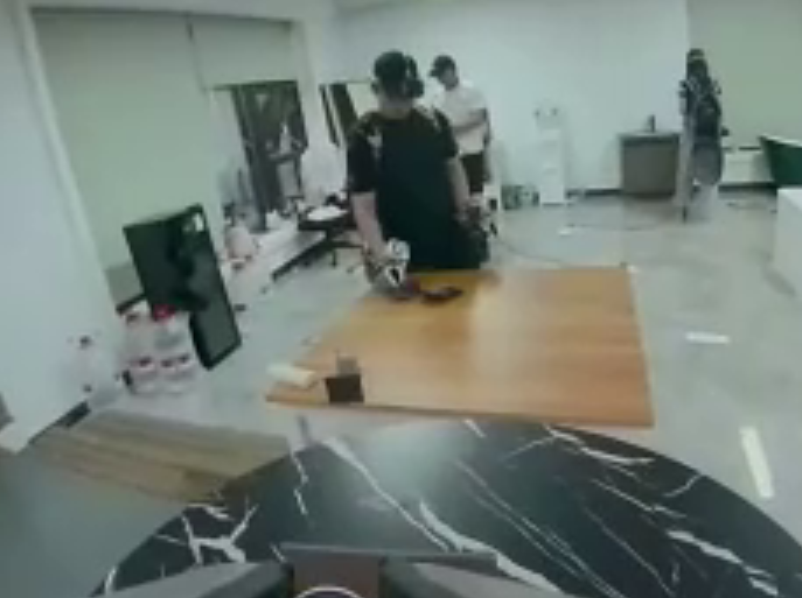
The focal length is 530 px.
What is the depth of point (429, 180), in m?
2.076
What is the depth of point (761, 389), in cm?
221.1
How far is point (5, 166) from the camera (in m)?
2.888
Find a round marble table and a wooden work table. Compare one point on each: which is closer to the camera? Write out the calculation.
Round marble table: at (604, 494), depth: about 58.4 cm
Wooden work table: at (527, 337), depth: about 158.6 cm
Comparison: 58.4 < 158.6
Closer to the camera: round marble table
